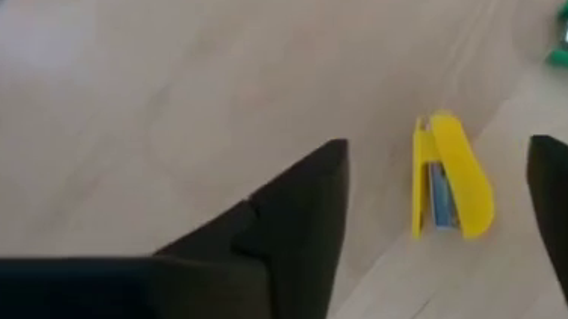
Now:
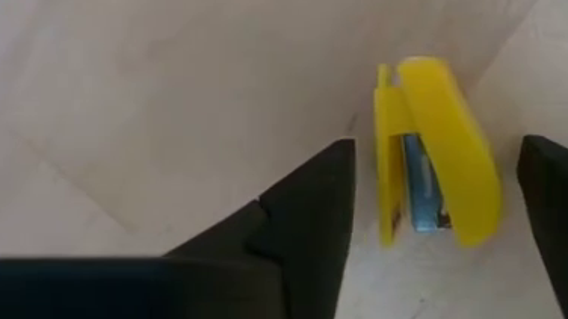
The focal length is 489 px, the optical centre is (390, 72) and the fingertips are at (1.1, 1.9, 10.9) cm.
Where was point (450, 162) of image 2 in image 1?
[461, 182]
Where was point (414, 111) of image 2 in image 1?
[438, 146]
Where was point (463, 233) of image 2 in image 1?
[469, 227]
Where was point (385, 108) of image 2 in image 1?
[420, 145]
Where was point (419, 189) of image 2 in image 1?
[439, 199]
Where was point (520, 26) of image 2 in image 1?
[509, 98]
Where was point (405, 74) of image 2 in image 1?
[434, 123]
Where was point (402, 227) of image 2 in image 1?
[427, 226]
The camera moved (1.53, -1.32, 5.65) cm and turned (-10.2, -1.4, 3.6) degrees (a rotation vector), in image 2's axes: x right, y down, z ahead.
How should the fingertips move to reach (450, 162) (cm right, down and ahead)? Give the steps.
In image 1: (461, 182)
Lens distortion: small
With the camera's turn undone = (461, 182) rotated by (10.2, 1.4, -3.6) degrees = (475, 89)
Disparity in y = 89 − 162 = -73 px
Pixels from centre = 89 − 72 = 17 px
Depth = (focal length × move down − pixels from centre × move ahead) ÷ disparity = (489 × (-1.32) − 17 × 5.65) ÷ (-73) = (-645.48 − 96.05) ÷ (-73) = -741.53 ÷ (-73) = 10.2 cm
Right of the camera = (x − centre x) × depth ÷ focal length = (450 − 390) × 10.2 ÷ 489 = 1.3 cm
Down from the camera = (y − centre y) × depth ÷ focal length = (162 − 72) × 10.2 ÷ 489 = 1.9 cm
Offset = (right, down, depth) − fingertips = (1.3, 1.9, 10.2) − (1.1, 1.9, 10.9) = (0.2, 0.0, -0.7) cm
Would the fingertips close on that exact spot? yes
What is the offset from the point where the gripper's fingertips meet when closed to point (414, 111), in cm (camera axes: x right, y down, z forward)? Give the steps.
In image 1: (438, 146)
Lens distortion: small
With the camera's turn undone = (438, 146) rotated by (10.2, 1.4, -3.6) degrees = (451, 55)
Disparity in y = 55 − 111 = -56 px
Pixels from centre = 55 − 72 = -17 px
Depth = (focal length × move down − pixels from centre × move ahead) ÷ disparity = (489 × (-1.32) − (-17) × 5.65) ÷ (-56) = (-645.48 − (-96.05)) ÷ (-56) = -549.43 ÷ (-56) = 9.8 cm
Right of the camera = (x − centre x) × depth ÷ focal length = (414 − 390) × 9.8 ÷ 489 = 0.5 cm
Down from the camera = (y − centre y) × depth ÷ focal length = (111 − 72) × 9.8 ÷ 489 = 0.8 cm
Offset = (right, down, depth) − fingertips = (0.5, 0.8, 9.8) − (1.1, 1.9, 10.9) = (-0.6, -1.1, -1.1) cm
Would the fingertips close on that exact spot? maybe
